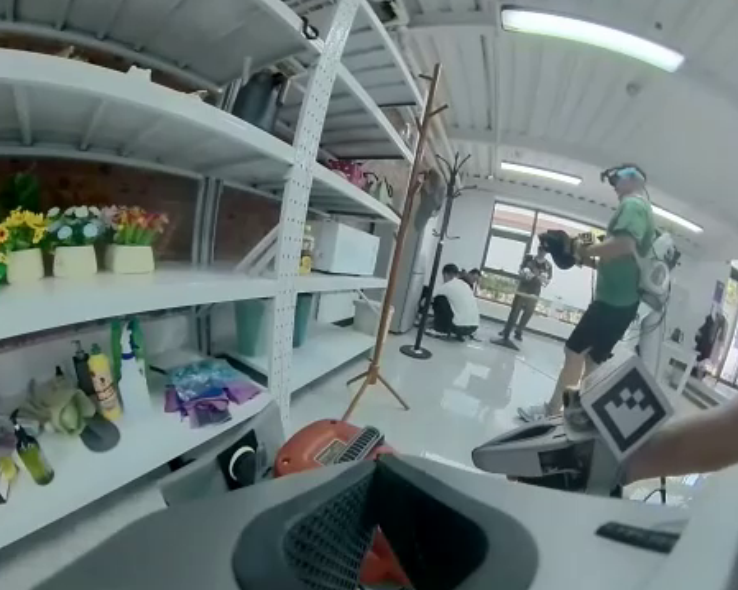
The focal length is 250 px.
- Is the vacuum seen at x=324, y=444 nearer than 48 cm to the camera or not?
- yes
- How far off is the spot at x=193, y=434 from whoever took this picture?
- 55.8 cm
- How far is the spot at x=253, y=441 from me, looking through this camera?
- 36.7 cm
